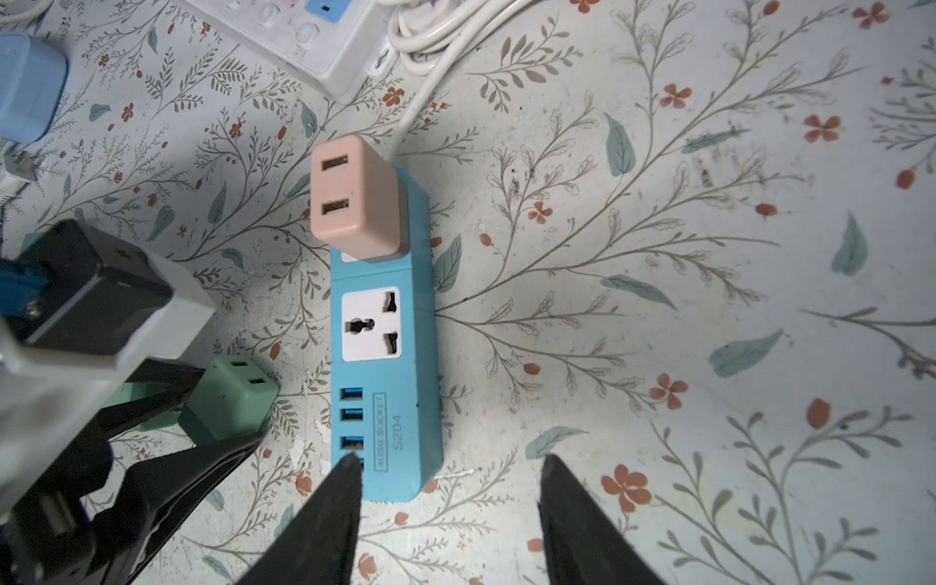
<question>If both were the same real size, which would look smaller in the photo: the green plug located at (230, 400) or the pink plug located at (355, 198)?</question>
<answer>the green plug</answer>
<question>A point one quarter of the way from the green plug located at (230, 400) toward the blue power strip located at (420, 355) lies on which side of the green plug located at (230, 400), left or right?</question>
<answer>right</answer>
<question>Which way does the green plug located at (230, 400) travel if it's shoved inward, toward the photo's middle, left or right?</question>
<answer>right</answer>
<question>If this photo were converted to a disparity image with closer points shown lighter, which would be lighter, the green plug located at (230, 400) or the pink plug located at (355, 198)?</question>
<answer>the pink plug</answer>
